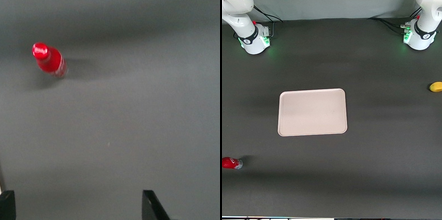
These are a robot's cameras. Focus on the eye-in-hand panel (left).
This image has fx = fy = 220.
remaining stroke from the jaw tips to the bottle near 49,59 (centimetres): 25
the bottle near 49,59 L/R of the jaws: left
